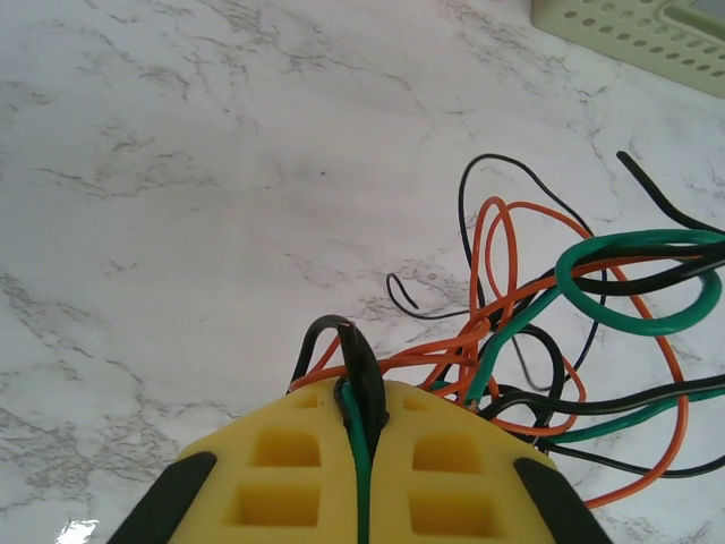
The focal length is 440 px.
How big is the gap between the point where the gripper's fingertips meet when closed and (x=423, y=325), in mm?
164

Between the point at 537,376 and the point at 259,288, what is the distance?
0.177 meters

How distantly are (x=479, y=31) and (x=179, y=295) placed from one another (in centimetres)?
25.3

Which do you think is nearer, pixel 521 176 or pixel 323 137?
pixel 323 137

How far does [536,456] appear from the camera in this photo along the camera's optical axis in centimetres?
6.4

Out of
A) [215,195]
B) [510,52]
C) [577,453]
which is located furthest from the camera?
[510,52]

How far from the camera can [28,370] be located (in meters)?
0.197

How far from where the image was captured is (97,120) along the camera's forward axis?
0.218 m

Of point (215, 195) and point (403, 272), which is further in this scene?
point (403, 272)

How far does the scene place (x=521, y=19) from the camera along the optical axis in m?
0.305

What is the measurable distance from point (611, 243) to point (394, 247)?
16.7cm

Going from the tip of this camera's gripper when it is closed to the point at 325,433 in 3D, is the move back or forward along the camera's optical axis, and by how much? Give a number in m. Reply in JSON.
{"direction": "back", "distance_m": 0.025}

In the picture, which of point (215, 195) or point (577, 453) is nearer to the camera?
point (215, 195)

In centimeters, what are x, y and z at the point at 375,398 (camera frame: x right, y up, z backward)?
(0.3, -2.3, -8.1)

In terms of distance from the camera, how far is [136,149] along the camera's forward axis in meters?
0.222

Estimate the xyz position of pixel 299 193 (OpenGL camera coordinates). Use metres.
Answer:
(-0.033, 0.043, -0.244)

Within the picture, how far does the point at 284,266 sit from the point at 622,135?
0.264 meters

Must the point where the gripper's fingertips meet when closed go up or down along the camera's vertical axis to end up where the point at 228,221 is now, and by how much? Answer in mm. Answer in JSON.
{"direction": "up", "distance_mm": 56}

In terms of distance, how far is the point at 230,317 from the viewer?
8.86 inches

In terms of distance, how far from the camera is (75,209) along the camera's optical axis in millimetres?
211

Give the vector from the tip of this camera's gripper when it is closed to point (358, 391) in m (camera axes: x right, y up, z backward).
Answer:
(-0.001, 0.007, 0.012)

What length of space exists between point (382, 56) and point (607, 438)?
0.920ft

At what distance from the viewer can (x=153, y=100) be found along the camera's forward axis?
0.745 ft

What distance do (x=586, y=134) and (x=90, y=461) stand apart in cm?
35.4

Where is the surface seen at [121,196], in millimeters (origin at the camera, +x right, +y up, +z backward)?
(-118, 37, -217)

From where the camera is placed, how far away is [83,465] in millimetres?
199

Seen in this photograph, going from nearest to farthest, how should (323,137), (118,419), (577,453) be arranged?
(118,419) < (323,137) < (577,453)
